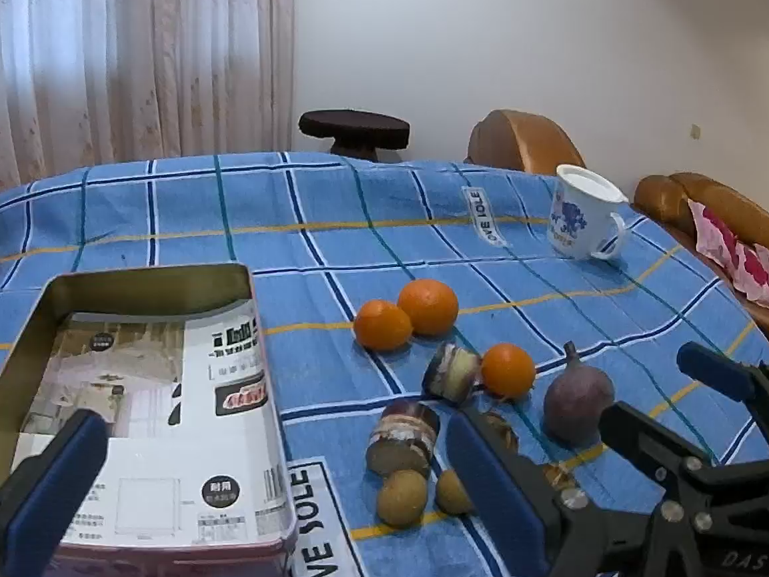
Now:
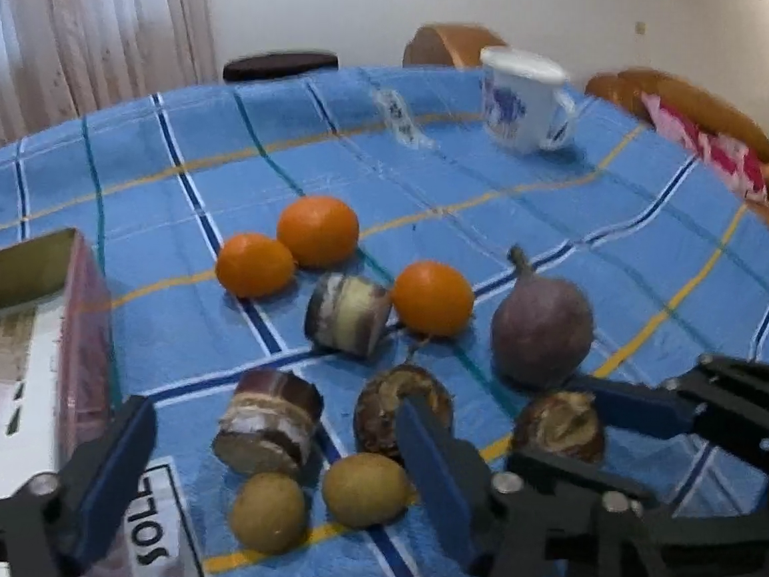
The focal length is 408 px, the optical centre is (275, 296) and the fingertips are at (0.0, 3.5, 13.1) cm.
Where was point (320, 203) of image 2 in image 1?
[431, 284]
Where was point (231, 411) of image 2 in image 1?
[388, 426]
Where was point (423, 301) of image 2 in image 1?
[504, 372]
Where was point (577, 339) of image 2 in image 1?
[602, 412]
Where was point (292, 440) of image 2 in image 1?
[427, 449]
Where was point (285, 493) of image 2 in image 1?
[420, 484]
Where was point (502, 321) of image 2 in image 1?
[554, 393]
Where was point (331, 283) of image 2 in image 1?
[448, 349]
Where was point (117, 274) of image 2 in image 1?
[261, 308]
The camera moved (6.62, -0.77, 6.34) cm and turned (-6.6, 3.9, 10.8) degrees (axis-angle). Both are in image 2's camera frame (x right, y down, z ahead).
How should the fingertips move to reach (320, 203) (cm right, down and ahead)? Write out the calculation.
In image 1: (431, 284)
Lens distortion: too large to triangulate
Estimated depth ≈ 22.8 cm
Right of the camera = (x − centre x) × depth ÷ focal length = (320 − 275) × 22.8 ÷ 408 = 2.5 cm
Down from the camera = (y − centre y) × depth ÷ focal length = (203 − 296) × 22.8 ÷ 408 = -5.2 cm
Offset = (right, down, depth) − fingertips = (2.5, -5.2, 22.8) − (0.0, 3.5, 13.1) = (2.5, -8.7, 9.7) cm
Would closing now pinch that exact spot? no
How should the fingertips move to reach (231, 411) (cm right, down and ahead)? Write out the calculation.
In image 1: (388, 426)
Lens distortion: too large to triangulate
Estimated depth ≈ 13.6 cm
Right of the camera ≈ -1.5 cm
Down from the camera ≈ 4.0 cm
Offset = (right, down, depth) − fingertips = (-1.5, 4.0, 13.6) − (0.0, 3.5, 13.1) = (-1.5, 0.5, 0.5) cm
Would closing now pinch that exact spot? yes
